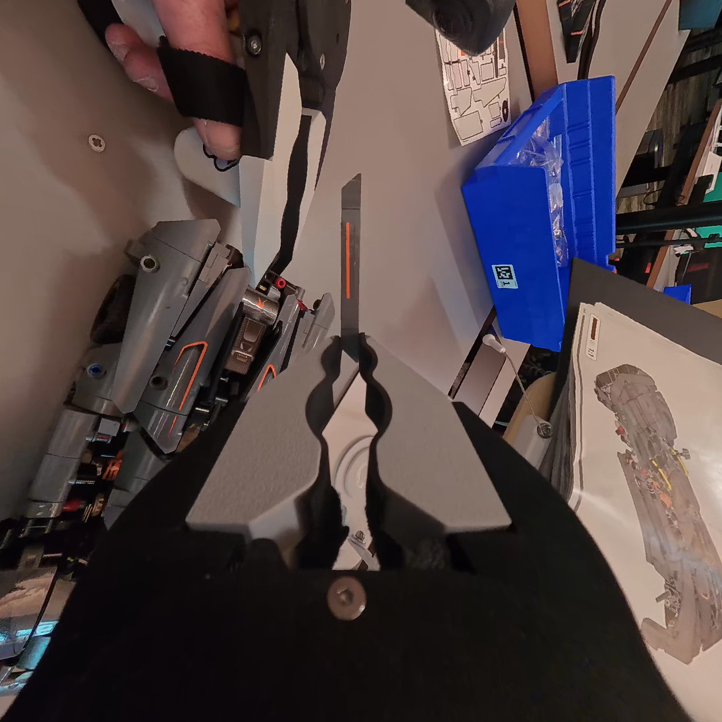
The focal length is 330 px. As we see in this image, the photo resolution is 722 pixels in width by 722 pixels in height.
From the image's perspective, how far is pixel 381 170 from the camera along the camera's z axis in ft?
1.09

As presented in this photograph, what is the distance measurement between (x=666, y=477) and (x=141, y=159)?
414 millimetres

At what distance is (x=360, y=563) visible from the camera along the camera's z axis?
1.349 ft

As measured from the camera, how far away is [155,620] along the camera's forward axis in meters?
0.04

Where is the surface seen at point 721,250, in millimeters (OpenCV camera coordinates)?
(2767, -843, 2667)

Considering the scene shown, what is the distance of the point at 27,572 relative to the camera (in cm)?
15.5

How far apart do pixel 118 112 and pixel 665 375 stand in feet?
1.44

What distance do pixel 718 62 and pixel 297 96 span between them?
14.480ft

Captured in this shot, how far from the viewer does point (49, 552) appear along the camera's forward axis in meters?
0.16

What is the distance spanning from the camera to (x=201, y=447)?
0.08m

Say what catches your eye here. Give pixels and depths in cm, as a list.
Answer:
- long dark grey panel (349,258): 13.9 cm
- blue bin (522,250): 42.5 cm
- sticker sheet (476,88): 40.8 cm
- open instruction booklet (658,466): 24.5 cm

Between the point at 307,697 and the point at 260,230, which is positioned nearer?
the point at 307,697

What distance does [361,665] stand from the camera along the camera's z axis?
0.04m

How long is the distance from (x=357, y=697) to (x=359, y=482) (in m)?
0.35

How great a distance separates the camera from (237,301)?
180 millimetres

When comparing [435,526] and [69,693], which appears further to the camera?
[435,526]

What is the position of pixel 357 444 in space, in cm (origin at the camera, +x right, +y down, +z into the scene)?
(-0.5, 9.4, 36.4)

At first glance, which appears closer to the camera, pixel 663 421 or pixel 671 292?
pixel 663 421
